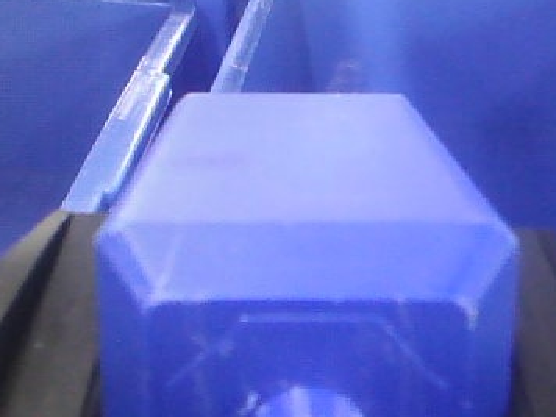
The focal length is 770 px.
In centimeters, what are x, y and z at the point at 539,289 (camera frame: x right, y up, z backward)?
(3.3, -1.0, -9.9)

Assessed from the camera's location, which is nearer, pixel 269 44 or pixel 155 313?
pixel 155 313

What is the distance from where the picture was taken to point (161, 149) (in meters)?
0.099

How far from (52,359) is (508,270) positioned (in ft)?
0.163

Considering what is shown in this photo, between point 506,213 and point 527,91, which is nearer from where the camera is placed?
point 506,213

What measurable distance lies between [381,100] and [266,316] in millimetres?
55

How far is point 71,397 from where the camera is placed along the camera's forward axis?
0.272 ft

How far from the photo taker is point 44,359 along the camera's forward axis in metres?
0.088

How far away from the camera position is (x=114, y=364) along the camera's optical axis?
0.254ft

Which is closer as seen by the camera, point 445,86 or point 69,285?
point 69,285

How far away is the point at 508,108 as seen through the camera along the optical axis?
0.684 meters

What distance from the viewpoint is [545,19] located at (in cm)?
63.4

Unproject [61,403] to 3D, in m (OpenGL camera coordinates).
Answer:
(-0.022, -0.020, -0.082)

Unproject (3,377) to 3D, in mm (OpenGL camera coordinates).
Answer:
(-29, -18, -85)

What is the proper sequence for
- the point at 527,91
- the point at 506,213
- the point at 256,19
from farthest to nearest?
the point at 527,91
the point at 506,213
the point at 256,19

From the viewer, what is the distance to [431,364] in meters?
0.074

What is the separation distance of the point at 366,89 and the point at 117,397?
0.634 metres

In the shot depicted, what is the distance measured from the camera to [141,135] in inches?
16.73

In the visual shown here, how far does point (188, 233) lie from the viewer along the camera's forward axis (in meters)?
0.079

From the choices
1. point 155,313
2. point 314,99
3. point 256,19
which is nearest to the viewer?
point 155,313

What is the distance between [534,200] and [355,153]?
556mm

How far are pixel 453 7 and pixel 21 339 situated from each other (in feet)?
1.986

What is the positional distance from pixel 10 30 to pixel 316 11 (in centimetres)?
25.3
